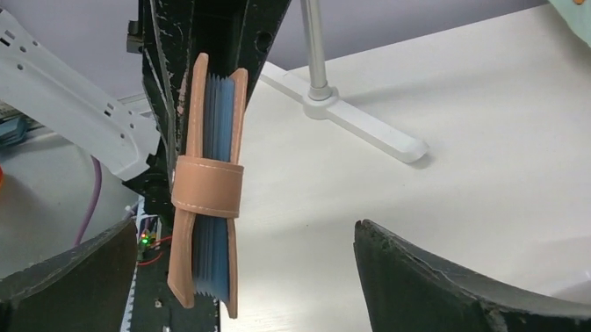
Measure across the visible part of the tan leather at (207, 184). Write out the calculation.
Physical size ≈ 2.7 cm
Opposite edges: (173, 183), (241, 186)
Size in the image = √((241 − 173)² + (186 − 183)²) = 68 px
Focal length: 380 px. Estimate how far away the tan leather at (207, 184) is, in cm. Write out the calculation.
Distance from the camera = focal length × physical size ÷ size in the image = 380 × 2.7 ÷ 68 = 15.1 cm
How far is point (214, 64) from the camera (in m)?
0.177
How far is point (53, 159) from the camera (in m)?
0.717
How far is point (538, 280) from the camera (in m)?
0.387
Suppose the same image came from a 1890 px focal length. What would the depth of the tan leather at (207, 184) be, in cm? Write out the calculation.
Distance from the camera = focal length × physical size ÷ size in the image = 1890 × 2.7 ÷ 68 = 75.0 cm
